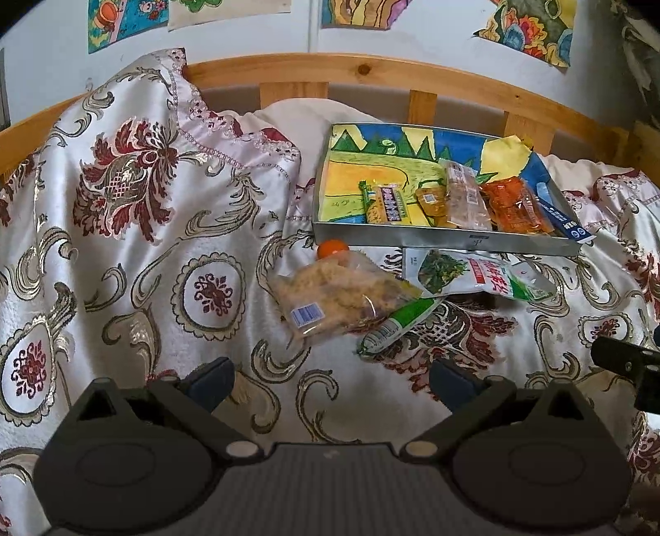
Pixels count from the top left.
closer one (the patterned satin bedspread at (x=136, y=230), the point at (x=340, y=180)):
patterned satin bedspread at (x=136, y=230)
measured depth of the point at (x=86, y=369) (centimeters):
15.2
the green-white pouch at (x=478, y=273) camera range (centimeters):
26.0
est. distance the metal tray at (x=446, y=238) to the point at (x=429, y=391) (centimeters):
17.3
